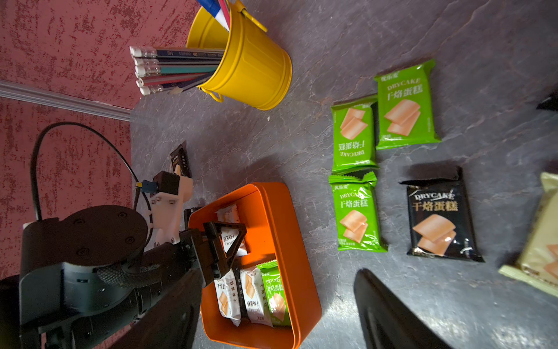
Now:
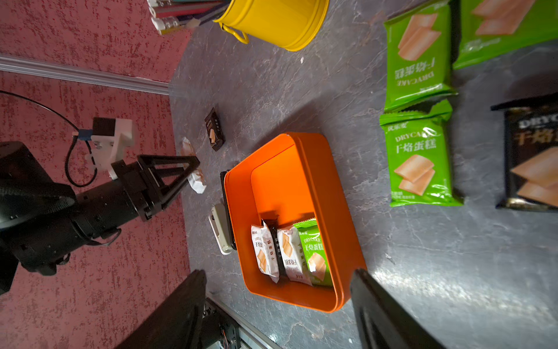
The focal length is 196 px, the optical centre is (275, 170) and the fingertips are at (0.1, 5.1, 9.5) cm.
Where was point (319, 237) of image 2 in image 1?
[279, 278]
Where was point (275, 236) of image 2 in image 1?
[238, 277]
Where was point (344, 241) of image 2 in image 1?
[301, 282]
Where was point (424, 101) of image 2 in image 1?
[358, 170]
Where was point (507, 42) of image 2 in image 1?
[405, 139]
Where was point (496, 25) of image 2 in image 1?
[398, 128]
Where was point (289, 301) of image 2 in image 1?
[249, 345]
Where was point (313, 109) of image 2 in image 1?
[277, 161]
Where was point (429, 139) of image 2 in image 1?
[363, 199]
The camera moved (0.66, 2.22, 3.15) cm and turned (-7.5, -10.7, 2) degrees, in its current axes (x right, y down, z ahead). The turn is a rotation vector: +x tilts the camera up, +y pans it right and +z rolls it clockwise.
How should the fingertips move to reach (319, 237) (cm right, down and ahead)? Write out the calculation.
Match in image 1: (279, 278)
Lens distortion: small, but non-square pixels can throw off triangulation
Estimated depth: about 24.9 cm
Right of the camera: about 5.6 cm
Down from the camera: about 7.9 cm
From the fingertips = (right, down, depth) - fingertips = (5.6, 7.9, 24.9) - (0.1, 5.1, 9.5) = (5.5, 2.8, 15.4) cm
If I closed now, would that point be between the fingertips? no
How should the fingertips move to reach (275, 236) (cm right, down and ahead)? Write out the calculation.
Match in image 1: (238, 277)
Lens distortion: small
Without the rotation = (238, 277) rotated by (7.5, 10.7, -2) degrees = (279, 245)
Disparity in y = 245 - 236 = 9 px, too small to triangulate
Estimated depth: about 31.9 cm
Right of the camera: about 0.1 cm
Down from the camera: about 10.0 cm
From the fingertips = (right, down, depth) - fingertips = (0.1, 10.0, 31.9) - (0.1, 5.1, 9.5) = (0.0, 4.9, 22.4) cm
If I closed now, would that point be between the fingertips? no
